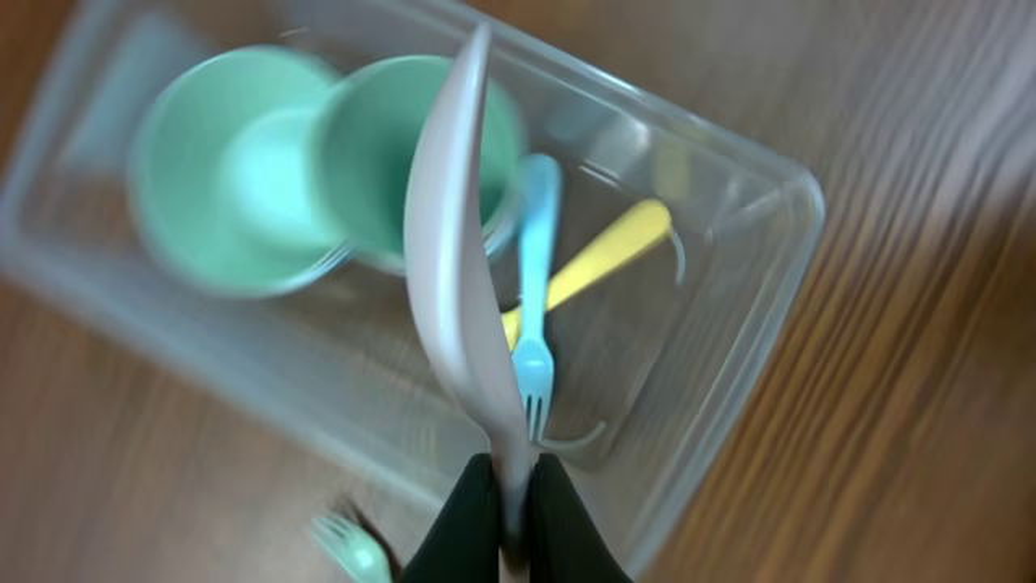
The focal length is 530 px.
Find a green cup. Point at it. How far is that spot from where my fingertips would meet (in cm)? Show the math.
Where the fingertips would meet: pixel (513, 478), depth: about 9.5 cm
Green cup: pixel (275, 146), depth: about 30.1 cm
Ahead = object depth - fingertip depth = 30.1 - 9.5 = 20.6 cm
Right of the fingertips: about -13.9 cm
Down from the fingertips: about -11.8 cm
Total distance = sqrt(ahead^2 + right^2 + down^2) = sqrt(20.6^2 + (-13.9)^2 + (-11.8)^2) = 27.5 cm
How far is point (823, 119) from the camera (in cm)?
29.5
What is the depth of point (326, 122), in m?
0.191
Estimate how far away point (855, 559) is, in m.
0.288
